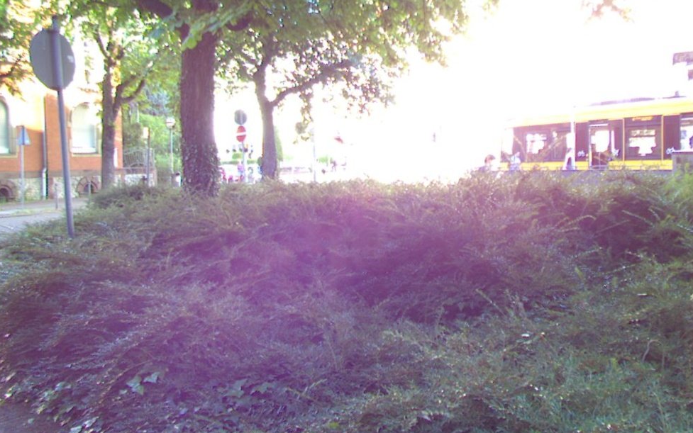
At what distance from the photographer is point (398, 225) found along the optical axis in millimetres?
6079

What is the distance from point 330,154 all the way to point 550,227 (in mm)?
68629

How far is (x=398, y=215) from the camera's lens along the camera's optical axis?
5.84 m

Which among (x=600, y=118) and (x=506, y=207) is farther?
(x=600, y=118)

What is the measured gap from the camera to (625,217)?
250 inches

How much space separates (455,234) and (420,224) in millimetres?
271

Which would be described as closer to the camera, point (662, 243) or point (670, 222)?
point (670, 222)

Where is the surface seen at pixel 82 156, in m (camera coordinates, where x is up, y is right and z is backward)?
(2.90, -12.78, -35.00)

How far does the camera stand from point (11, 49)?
2706 centimetres

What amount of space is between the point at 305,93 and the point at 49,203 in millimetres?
16223

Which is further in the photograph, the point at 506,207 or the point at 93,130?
the point at 93,130

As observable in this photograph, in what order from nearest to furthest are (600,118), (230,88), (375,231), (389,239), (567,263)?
(567,263)
(389,239)
(375,231)
(230,88)
(600,118)

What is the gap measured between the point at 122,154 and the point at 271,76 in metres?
16.1

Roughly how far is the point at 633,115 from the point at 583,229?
70.3ft

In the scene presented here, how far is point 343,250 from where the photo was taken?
5.42 meters

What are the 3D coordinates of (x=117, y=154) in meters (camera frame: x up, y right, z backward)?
(3.14, -11.62, -36.56)

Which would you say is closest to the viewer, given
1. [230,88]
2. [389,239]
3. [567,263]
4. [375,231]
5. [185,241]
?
[567,263]

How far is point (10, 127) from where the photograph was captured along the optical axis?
31.7 metres

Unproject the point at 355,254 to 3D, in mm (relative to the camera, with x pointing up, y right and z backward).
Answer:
(-276, 73, -5400)

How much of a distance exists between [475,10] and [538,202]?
4659 millimetres

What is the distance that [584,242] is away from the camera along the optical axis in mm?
5942

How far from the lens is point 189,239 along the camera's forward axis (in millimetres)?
5414

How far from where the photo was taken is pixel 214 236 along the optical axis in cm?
541
